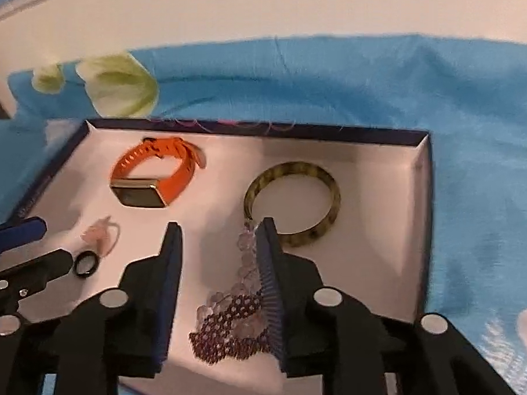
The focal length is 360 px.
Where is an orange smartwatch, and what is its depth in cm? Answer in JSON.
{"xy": [133, 192], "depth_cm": 25.2}
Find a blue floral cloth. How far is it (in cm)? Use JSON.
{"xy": [510, 134], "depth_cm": 20.5}
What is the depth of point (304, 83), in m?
0.286
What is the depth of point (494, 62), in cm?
20.5
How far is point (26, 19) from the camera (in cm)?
42.3
